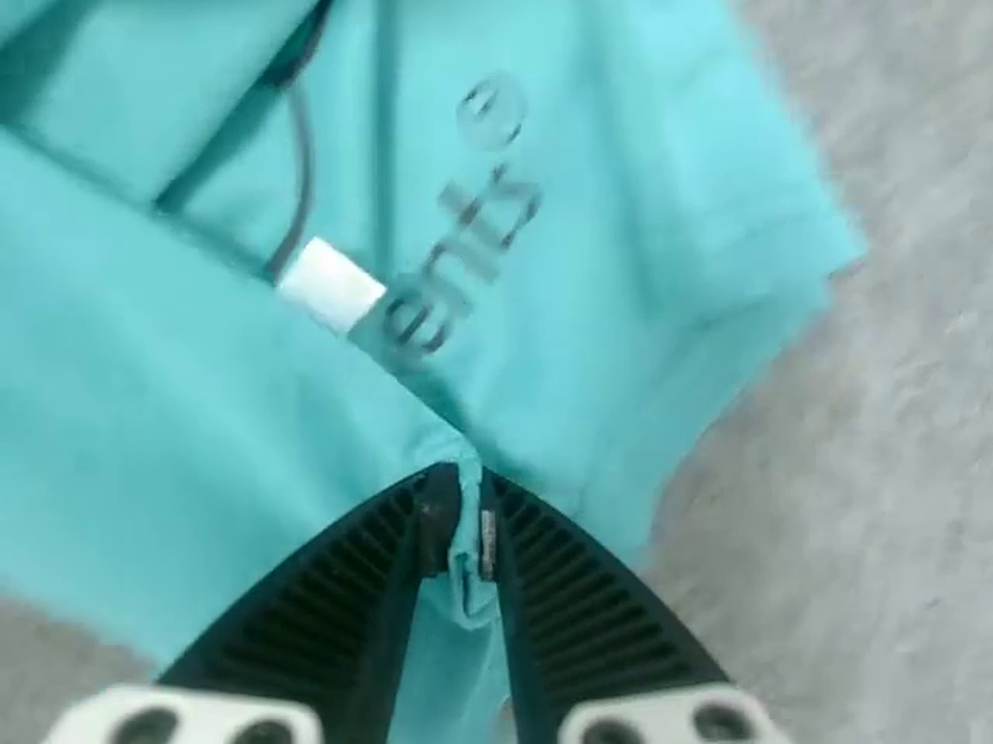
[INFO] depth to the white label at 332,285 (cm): 13
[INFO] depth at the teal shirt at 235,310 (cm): 12
